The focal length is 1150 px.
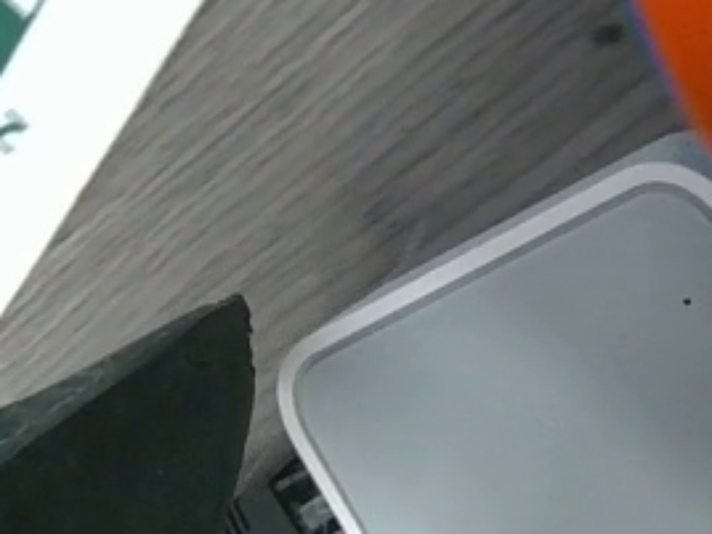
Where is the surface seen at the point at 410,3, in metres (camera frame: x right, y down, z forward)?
(0.008, -0.037, 0.163)

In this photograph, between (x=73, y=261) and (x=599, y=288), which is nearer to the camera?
(x=599, y=288)

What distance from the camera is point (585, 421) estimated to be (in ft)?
0.46

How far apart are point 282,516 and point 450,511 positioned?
4.2 cm

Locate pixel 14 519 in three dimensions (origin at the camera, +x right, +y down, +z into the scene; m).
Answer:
(-0.027, 0.020, 0.101)

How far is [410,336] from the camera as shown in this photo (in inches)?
5.85

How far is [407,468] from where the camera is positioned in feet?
0.51

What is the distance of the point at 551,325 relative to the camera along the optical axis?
139 millimetres

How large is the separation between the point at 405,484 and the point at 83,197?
0.08 metres

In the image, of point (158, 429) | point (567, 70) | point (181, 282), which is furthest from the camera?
point (181, 282)

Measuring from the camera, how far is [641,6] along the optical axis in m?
0.07

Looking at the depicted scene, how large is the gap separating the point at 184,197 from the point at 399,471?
0.06 meters

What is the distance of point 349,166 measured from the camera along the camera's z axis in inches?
6.84

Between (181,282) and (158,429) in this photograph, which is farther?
(181,282)

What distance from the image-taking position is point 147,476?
0.414ft

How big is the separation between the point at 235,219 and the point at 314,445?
42 millimetres

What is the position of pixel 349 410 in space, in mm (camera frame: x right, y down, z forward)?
(0, 19, 156)

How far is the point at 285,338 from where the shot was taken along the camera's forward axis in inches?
7.35

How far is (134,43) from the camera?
18.3 centimetres

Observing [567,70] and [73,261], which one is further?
[73,261]

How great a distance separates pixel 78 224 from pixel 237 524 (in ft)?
0.18

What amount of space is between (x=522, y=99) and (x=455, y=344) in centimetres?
3.7

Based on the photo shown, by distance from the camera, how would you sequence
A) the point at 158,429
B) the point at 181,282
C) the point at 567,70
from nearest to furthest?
the point at 158,429 → the point at 567,70 → the point at 181,282
